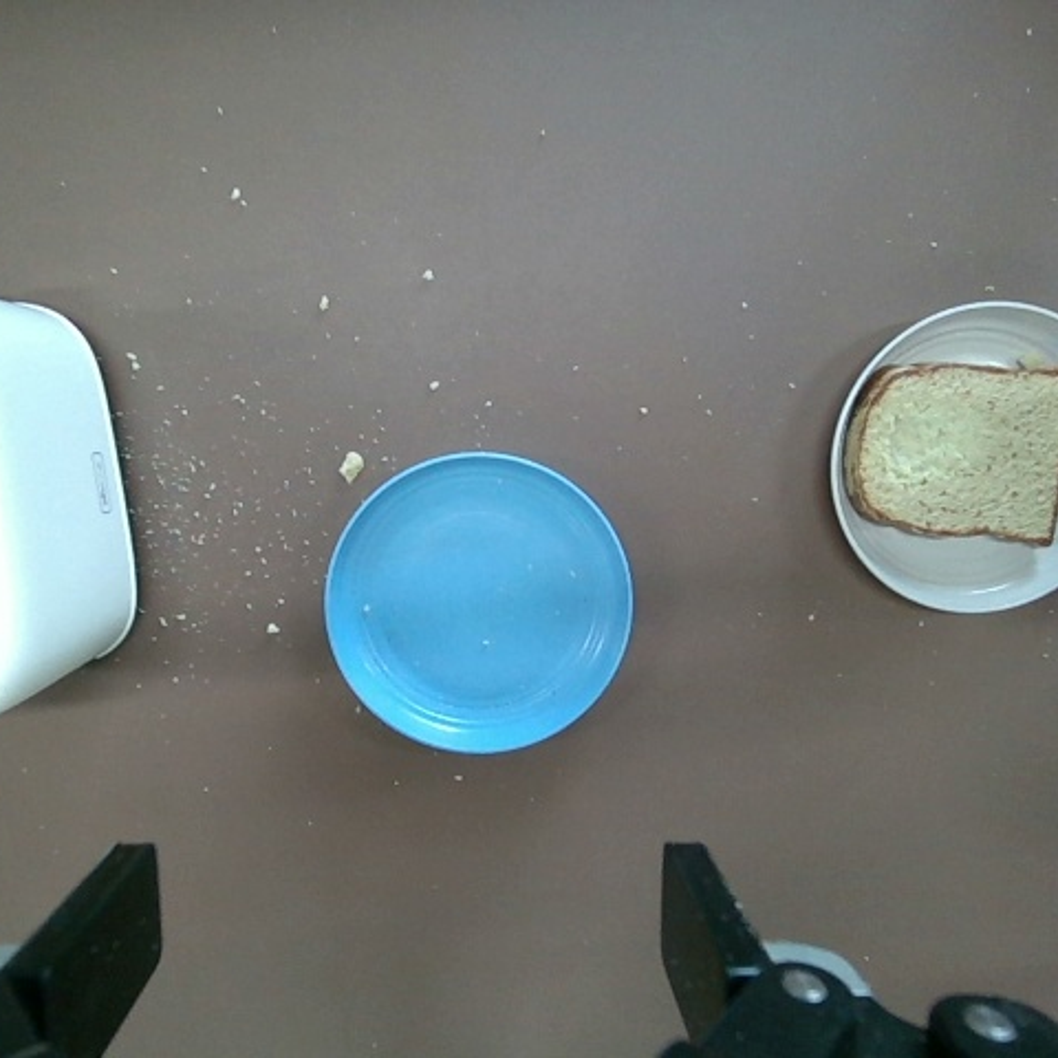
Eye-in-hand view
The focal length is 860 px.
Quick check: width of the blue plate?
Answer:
approximately 19.8 centimetres
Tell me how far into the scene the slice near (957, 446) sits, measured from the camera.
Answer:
approximately 54.1 centimetres
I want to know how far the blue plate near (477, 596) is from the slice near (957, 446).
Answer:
approximately 32.2 centimetres
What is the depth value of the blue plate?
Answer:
approximately 56.9 centimetres
